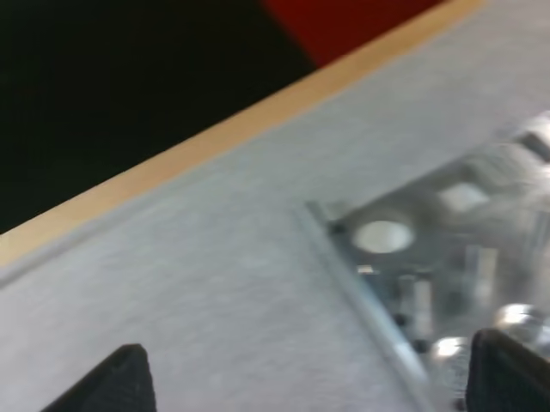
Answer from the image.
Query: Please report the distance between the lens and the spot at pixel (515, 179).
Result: 43.7 centimetres
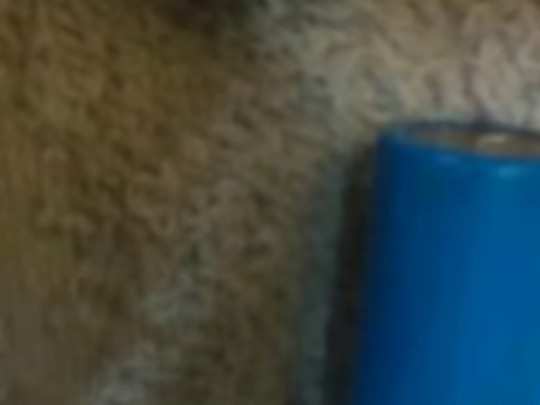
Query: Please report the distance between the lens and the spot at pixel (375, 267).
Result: 9.2 centimetres
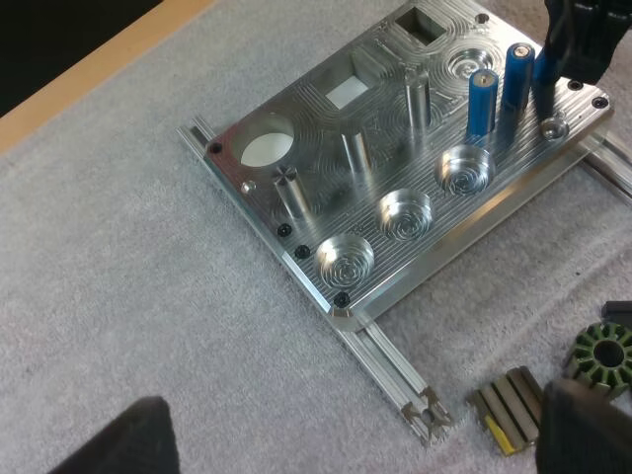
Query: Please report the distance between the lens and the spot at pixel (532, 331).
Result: 40.6 centimetres
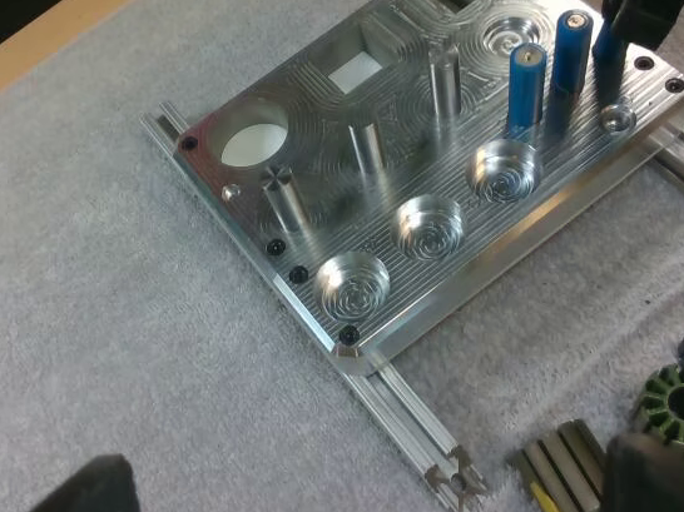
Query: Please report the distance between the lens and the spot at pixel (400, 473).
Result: 40.4 centimetres
